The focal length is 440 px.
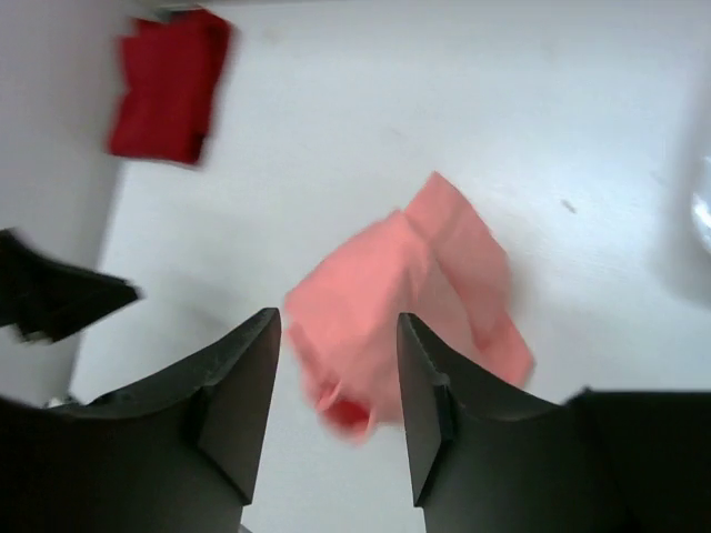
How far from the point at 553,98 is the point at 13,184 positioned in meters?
0.742

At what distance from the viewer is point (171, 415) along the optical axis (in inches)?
2.53

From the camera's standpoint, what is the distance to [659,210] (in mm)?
375

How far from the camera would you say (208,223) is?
64.4 centimetres

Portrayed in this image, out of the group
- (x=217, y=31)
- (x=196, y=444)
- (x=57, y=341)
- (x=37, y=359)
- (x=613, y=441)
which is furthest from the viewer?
(x=37, y=359)

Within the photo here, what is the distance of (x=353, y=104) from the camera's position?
537 mm

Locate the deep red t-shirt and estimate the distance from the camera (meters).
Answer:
(167, 89), 0.664 meters

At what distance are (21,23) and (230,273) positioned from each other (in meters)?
0.452

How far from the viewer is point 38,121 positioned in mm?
647

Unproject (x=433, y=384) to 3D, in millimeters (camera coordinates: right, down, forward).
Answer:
(15, 21, 83)

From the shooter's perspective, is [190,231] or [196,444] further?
[190,231]

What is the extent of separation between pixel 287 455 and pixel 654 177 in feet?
1.624

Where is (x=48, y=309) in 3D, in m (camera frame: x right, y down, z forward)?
(-0.274, 0.032, 0.383)

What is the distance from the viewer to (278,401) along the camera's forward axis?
0.553 metres

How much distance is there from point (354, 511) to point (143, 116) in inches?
25.27

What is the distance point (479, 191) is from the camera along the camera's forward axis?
17.81 inches

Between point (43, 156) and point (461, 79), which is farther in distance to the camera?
point (43, 156)

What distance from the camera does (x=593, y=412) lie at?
3.4cm
